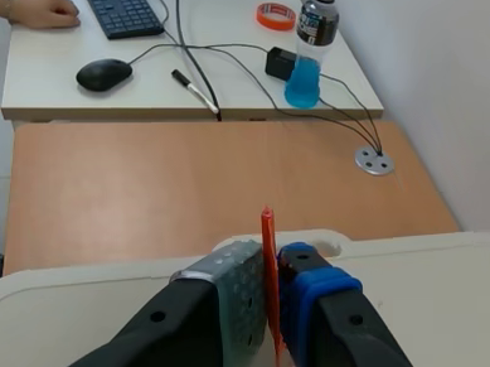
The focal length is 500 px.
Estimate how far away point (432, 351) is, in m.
0.435
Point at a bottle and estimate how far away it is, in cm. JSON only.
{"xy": [309, 46], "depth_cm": 88.2}
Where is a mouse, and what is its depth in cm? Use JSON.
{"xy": [105, 73], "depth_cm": 85.5}
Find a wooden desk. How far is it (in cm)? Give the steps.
Location: (160, 189)
Edge pixels: (9, 199), (421, 161)
Apparent size = √((421 − 9)² + (199 − 161)²) = 414 px
Physical size ≈ 69.1 cm
Depth = focal length × physical size / apparent size = 500 × 69.1 / 414 = 83.5 cm
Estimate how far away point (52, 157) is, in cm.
75.5
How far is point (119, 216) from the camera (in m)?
0.715
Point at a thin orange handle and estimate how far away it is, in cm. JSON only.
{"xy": [268, 274], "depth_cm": 12.5}
